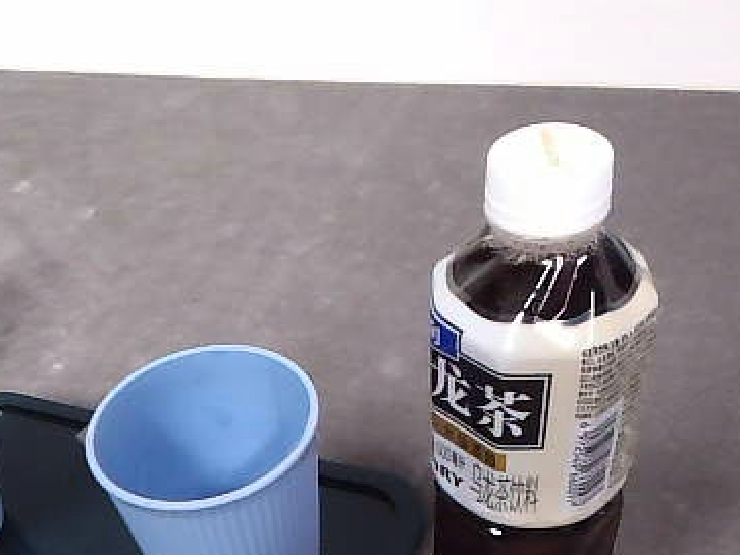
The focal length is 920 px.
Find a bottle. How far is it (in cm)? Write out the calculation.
Position in the image: (547, 298)
Endpoints: (433, 406), (639, 411)
Size in the image = √((639 - 433)² + (411 - 406)²) = 206 px
Real size ≈ 5.6 cm
Depth = focal length · real size / size in the image = 920 · 5.6 / 206 = 25.0 cm
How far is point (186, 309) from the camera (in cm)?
55.5
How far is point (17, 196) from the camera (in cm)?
69.3
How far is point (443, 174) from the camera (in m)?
0.63
